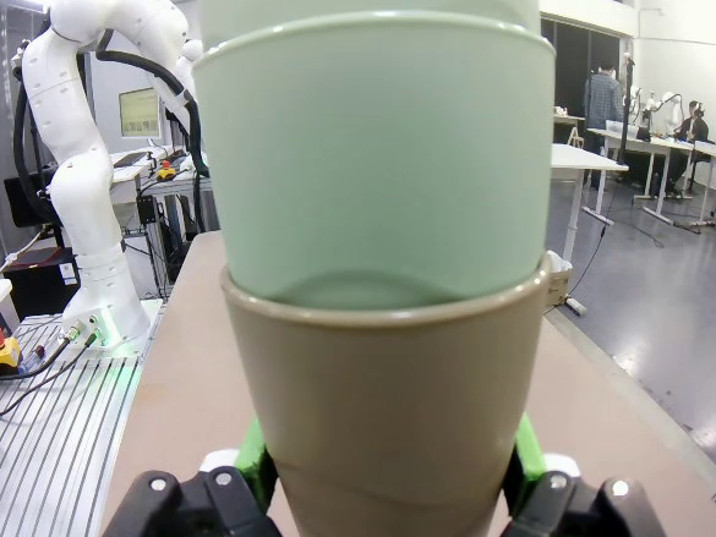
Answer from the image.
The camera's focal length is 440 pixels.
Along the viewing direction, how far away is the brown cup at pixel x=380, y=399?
Roughly 0.078 metres.
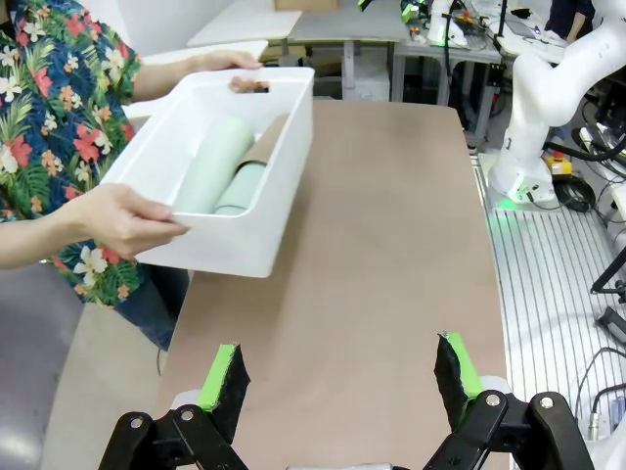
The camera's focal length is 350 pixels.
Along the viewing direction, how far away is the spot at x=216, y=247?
Roughly 0.459 metres.
